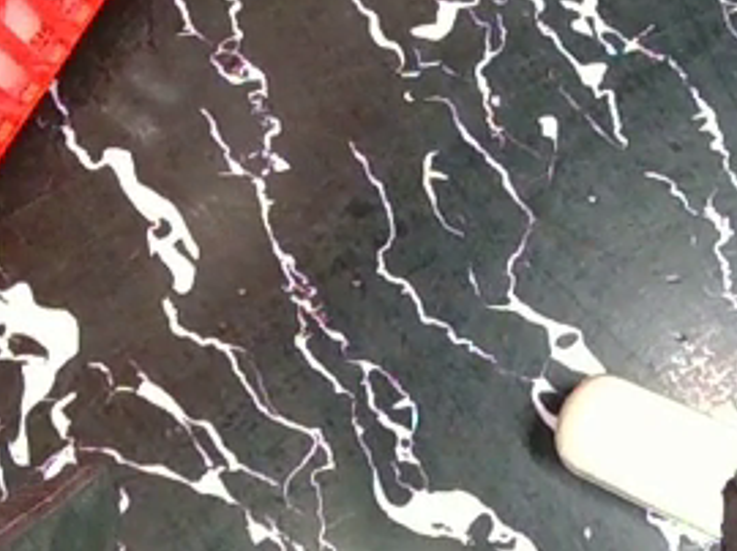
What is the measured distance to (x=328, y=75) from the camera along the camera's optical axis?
1.118 feet

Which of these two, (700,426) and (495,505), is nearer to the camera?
(700,426)

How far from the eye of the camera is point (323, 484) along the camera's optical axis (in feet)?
1.052

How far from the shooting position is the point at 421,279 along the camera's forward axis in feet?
1.072

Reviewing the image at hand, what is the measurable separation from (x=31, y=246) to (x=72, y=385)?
47 mm

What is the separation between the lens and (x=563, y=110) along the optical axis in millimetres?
329

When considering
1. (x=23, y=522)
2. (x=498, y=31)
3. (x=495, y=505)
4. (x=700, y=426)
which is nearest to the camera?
(x=23, y=522)

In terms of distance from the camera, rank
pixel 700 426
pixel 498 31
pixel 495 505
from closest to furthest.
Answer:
1. pixel 700 426
2. pixel 495 505
3. pixel 498 31

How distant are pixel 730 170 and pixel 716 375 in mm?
62

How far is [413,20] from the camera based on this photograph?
0.340m

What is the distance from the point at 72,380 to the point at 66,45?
0.103 metres

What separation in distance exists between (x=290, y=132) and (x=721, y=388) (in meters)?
0.154

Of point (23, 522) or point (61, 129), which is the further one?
point (61, 129)

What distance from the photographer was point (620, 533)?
0.307 m

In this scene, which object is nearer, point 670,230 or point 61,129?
point 670,230

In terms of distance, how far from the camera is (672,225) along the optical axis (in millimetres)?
319

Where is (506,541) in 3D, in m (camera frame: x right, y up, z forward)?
(0.041, -0.079, 0.311)

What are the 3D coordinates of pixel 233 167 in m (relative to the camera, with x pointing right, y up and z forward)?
(-0.042, 0.033, 0.340)

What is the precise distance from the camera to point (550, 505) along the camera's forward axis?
12.23 inches

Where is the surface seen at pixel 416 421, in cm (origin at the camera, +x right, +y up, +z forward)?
(1.5, -4.4, 32.0)

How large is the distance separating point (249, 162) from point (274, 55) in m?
0.035

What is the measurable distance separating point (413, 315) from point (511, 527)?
0.232 feet

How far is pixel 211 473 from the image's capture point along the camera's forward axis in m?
0.326
